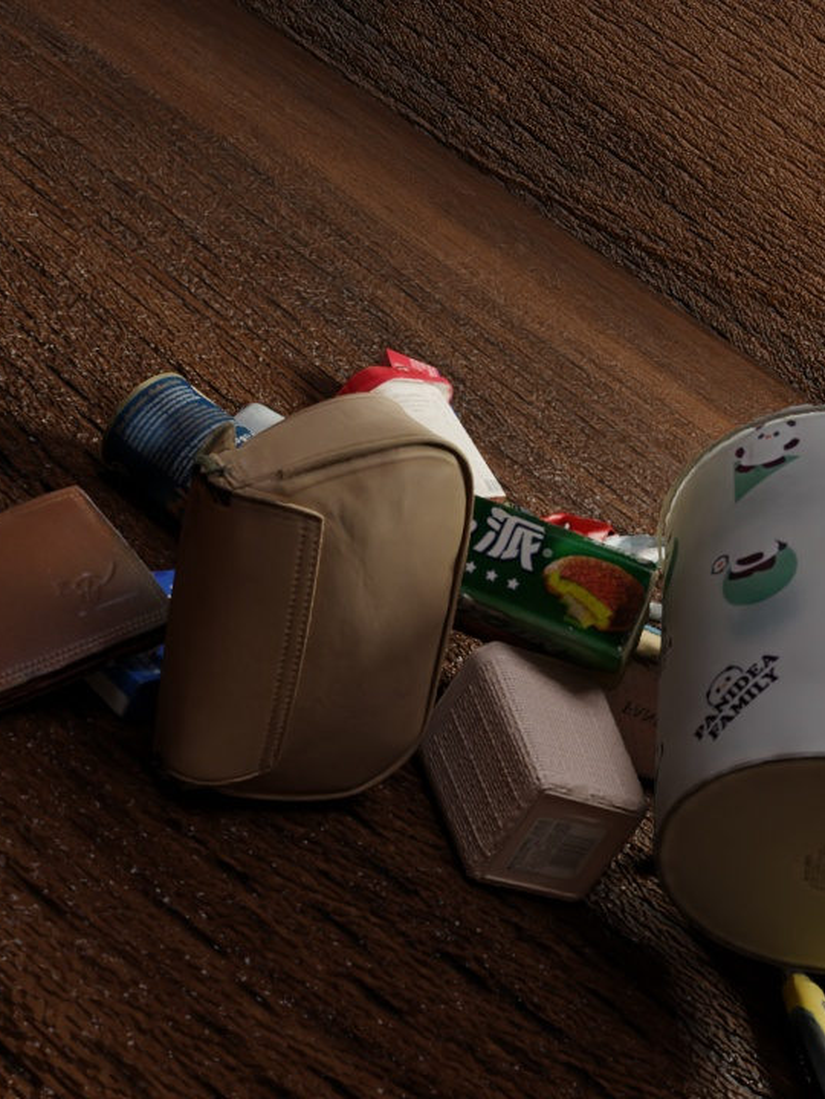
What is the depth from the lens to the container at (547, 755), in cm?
78.0
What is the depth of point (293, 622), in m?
0.64
